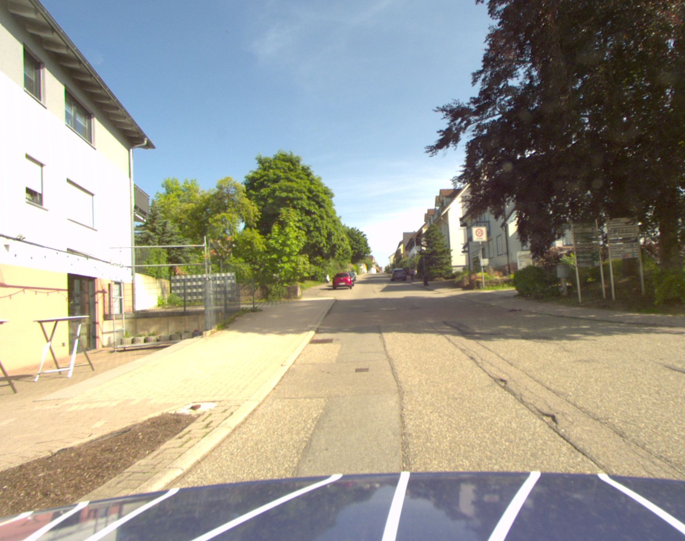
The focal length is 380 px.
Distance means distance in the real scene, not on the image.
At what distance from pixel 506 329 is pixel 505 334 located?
0.86m

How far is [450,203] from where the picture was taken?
136ft

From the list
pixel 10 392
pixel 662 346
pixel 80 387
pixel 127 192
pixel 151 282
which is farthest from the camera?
pixel 151 282

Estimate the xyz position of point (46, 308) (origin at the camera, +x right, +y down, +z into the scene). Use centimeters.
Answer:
(-771, 104, 1176)

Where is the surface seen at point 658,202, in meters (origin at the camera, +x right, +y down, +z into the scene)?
(7.40, -1.61, 7.94)

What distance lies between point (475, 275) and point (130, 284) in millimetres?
17756

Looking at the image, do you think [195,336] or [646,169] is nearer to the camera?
[646,169]

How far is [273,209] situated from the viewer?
29.2 m

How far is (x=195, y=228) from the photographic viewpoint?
1058 inches

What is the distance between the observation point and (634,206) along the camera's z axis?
10.1 meters

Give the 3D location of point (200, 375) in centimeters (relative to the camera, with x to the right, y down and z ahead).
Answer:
(-227, 175, 683)

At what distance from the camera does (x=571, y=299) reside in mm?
12774

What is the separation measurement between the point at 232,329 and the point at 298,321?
2152mm

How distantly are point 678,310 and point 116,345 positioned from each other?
18.0 meters

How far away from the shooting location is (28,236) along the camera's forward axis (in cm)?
1122

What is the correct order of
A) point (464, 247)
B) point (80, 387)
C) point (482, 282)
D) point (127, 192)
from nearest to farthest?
point (80, 387) → point (127, 192) → point (482, 282) → point (464, 247)

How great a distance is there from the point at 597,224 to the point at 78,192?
56.3ft

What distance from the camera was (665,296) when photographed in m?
10.2

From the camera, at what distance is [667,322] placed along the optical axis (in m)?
8.68

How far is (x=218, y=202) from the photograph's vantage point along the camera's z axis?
2535 centimetres

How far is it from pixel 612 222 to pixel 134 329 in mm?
16667

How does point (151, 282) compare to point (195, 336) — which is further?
point (151, 282)

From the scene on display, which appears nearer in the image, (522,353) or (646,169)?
(522,353)
